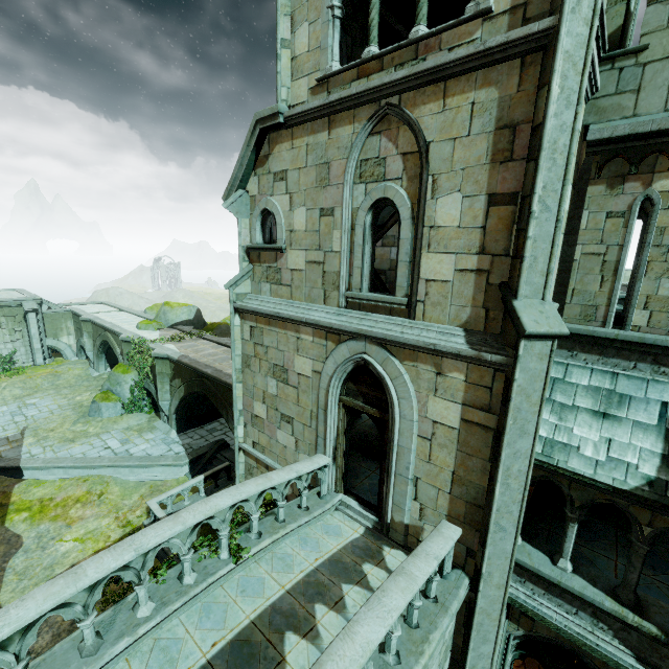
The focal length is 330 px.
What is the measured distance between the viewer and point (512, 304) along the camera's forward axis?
198 inches

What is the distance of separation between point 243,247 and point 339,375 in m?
4.67

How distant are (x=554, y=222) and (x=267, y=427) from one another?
330 inches

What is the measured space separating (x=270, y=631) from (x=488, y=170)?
7.88 metres

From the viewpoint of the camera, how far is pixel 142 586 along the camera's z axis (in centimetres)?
485

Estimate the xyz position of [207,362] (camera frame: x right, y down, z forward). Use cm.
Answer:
(-705, 154, 1856)

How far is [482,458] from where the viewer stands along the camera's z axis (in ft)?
19.0

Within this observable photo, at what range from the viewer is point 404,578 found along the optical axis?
182 inches

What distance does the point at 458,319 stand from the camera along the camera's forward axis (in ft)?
19.4

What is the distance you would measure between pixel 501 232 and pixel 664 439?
4.47 metres

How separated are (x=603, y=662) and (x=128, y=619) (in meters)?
8.48

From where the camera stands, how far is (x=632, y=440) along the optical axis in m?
5.79

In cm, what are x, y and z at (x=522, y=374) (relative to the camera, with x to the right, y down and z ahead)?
(285, 61, 508)

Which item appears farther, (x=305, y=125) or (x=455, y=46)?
(x=305, y=125)

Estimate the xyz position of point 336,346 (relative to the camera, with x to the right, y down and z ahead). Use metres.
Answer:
(0.04, 0.27, 7.58)

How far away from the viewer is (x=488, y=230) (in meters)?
5.38

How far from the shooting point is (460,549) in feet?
20.8

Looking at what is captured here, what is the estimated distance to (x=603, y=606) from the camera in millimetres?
6035

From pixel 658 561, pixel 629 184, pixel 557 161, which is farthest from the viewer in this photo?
pixel 658 561

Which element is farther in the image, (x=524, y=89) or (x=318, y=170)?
(x=318, y=170)

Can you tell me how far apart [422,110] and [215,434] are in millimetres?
19640

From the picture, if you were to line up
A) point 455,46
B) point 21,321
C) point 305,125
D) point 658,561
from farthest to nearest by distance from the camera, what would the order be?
point 21,321 → point 658,561 → point 305,125 → point 455,46

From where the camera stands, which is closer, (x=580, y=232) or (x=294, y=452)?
(x=580, y=232)
